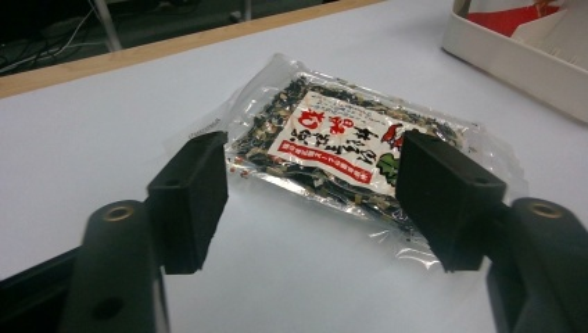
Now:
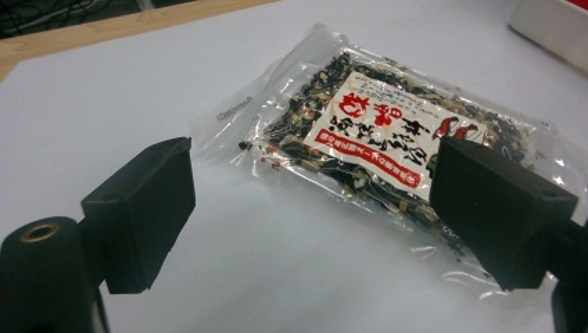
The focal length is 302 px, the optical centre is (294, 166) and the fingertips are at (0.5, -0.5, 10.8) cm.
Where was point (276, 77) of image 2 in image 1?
[241, 99]
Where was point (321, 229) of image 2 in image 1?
[287, 226]
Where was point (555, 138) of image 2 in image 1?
[483, 135]
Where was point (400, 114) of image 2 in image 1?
[351, 124]
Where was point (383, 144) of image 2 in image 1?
[338, 149]
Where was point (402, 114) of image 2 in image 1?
[354, 123]
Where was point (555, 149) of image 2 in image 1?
[484, 143]
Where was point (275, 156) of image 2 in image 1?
[243, 166]
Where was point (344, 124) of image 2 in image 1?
[303, 135]
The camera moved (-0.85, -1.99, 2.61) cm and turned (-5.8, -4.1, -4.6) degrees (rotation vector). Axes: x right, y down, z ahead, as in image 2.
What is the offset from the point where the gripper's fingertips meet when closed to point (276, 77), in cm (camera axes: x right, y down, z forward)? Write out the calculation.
Same point in image 1: (241, 99)
Lens distortion: small
Corrected for the turn = (241, 99) rotated by (5.8, 4.1, 4.6) degrees = (269, 64)
Shift in y = 64 - 77 = -13 px
Pixels from centre = 64 - 166 = -102 px
Depth = (focal length × move down - pixels from centre × move ahead) / shift = (302 × (-1.99) - (-102) × 2.61) / (-13) = (-600.98 - (-266.22)) / (-13) = -334.76 / (-13) = 25.8 cm
Right of the camera = (x - centre x) × depth / focal length = (276 - 294) × 25.8 / 302 = -1.5 cm
Down from the camera = (y - centre y) × depth / focal length = (77 - 166) × 25.8 / 302 = -7.6 cm
Offset = (right, down, depth) - fingertips = (-1.5, -7.6, 25.8) - (0.5, -0.5, 10.8) = (-2.0, -7.1, 15.0) cm
Is that point where the fingertips would close? no
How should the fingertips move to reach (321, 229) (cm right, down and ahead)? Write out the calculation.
Same point in image 1: (287, 226)
Lens distortion: small
Corrected for the turn = (287, 226) rotated by (5.8, 4.1, 4.6) degrees = (305, 195)
Shift in y = 195 - 229 = -34 px
Pixels from centre = 195 - 166 = 29 px
Depth = (focal length × move down - pixels from centre × move ahead) / shift = (302 × (-1.99) - 29 × 2.61) / (-34) = (-600.98 - 75.69) / (-34) = -676.67 / (-34) = 19.9 cm
Right of the camera = (x - centre x) × depth / focal length = (321 - 294) × 19.9 / 302 = 1.8 cm
Down from the camera = (y - centre y) × depth / focal length = (229 - 166) × 19.9 / 302 = 4.2 cm
Offset = (right, down, depth) - fingertips = (1.8, 4.2, 19.9) - (0.5, -0.5, 10.8) = (1.3, 4.7, 9.1) cm
Is that point where the fingertips would close? no
